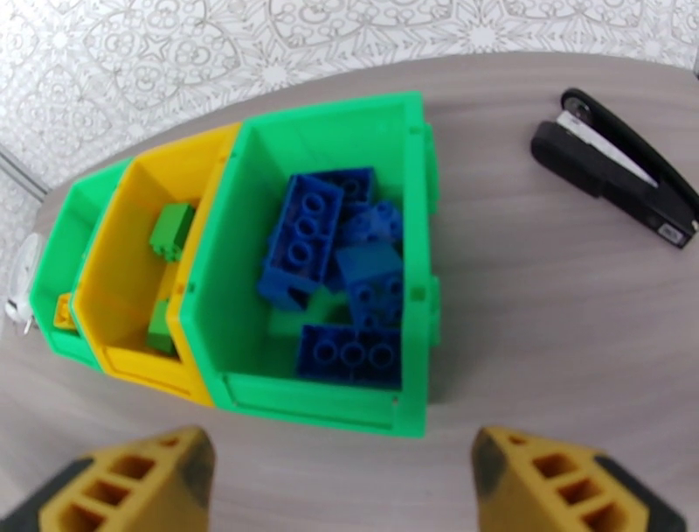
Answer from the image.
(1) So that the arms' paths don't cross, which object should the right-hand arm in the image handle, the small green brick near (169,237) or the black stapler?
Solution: the black stapler
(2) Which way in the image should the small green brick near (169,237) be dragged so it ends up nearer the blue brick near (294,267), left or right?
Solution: right
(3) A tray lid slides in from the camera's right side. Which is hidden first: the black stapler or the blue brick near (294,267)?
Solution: the black stapler
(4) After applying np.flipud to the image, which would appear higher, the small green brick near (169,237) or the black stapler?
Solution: the small green brick
